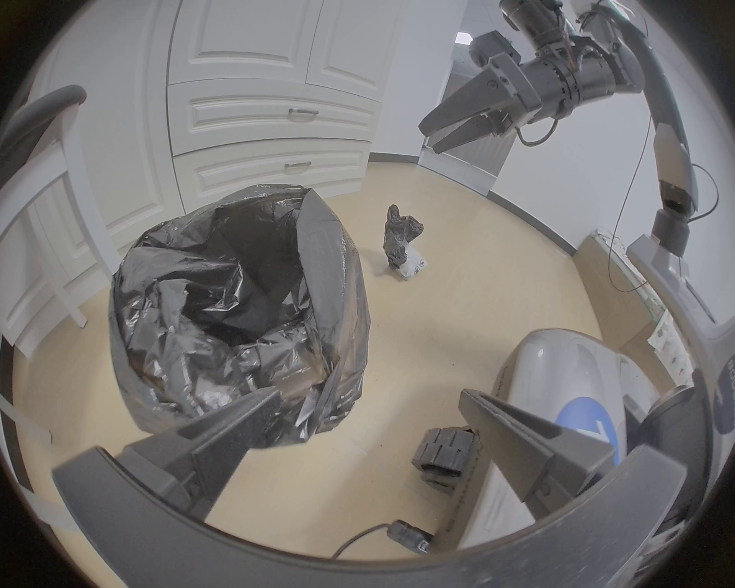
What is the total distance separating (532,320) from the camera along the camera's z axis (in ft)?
1.88

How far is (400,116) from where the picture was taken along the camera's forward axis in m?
1.47

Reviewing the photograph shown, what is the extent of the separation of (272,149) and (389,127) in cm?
151.4

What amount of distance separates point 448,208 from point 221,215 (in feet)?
4.18

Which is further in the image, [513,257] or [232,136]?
[513,257]

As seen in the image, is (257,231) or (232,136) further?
(232,136)

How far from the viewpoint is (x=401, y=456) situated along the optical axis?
261 mm

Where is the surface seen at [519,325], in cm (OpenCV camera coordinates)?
(49.2, 10.0, 53.9)

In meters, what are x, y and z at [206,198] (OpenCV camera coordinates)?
(-0.467, -0.279, 0.443)

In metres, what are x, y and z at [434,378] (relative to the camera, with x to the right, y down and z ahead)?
(0.135, 0.168, 0.371)

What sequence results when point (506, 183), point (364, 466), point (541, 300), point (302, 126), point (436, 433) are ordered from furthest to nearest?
point (506, 183)
point (541, 300)
point (302, 126)
point (364, 466)
point (436, 433)

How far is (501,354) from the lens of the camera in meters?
0.45

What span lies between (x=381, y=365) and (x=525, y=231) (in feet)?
5.71

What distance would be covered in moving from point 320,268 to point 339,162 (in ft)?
2.65

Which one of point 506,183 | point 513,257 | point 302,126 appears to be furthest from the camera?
point 506,183

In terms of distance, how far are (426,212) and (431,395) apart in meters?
0.92

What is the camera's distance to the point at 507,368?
0.626ft

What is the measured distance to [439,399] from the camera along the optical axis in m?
0.34

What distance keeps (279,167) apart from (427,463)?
82.6 cm

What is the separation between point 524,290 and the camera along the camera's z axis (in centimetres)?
69.5

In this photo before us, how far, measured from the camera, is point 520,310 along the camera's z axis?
0.59 meters

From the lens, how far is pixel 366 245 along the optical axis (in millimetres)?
636

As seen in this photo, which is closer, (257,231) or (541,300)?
(257,231)
